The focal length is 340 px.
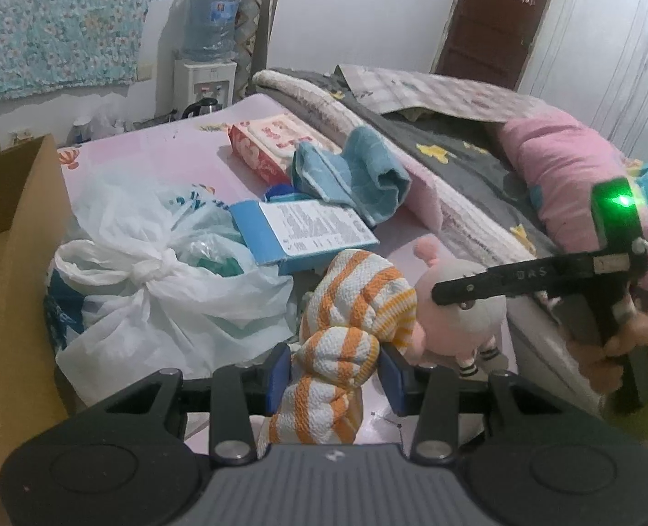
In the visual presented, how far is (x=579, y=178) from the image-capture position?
43.7 centimetres

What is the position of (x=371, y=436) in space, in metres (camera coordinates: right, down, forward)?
(0.037, 0.137, 0.245)

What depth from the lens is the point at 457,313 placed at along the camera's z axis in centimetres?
25.8

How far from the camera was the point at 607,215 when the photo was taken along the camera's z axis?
183 millimetres

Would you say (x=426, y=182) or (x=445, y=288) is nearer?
(x=445, y=288)

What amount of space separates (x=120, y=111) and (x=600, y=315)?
2017 mm

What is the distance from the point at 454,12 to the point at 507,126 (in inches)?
92.42

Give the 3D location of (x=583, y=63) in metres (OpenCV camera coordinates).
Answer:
(1.797, -1.423, 1.559)

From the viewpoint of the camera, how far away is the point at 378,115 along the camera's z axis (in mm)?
609

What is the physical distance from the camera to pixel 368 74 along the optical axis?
0.787m

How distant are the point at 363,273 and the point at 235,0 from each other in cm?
174.5

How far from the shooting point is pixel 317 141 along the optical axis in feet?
1.592

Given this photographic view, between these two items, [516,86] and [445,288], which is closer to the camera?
[445,288]

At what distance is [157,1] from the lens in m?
1.179

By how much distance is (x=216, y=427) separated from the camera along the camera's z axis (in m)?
0.068

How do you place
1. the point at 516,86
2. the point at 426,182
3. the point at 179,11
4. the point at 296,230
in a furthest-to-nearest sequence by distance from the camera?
the point at 516,86
the point at 179,11
the point at 426,182
the point at 296,230

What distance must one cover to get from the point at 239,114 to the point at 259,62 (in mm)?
1299

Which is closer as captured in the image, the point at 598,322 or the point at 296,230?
the point at 598,322

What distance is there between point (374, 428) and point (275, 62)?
6.787 ft

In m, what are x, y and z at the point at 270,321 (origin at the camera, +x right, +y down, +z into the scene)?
(-0.042, 0.045, 0.261)

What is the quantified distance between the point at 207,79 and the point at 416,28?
172.7 centimetres

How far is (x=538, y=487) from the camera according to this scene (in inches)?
1.62

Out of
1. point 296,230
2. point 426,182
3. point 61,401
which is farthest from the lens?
point 426,182
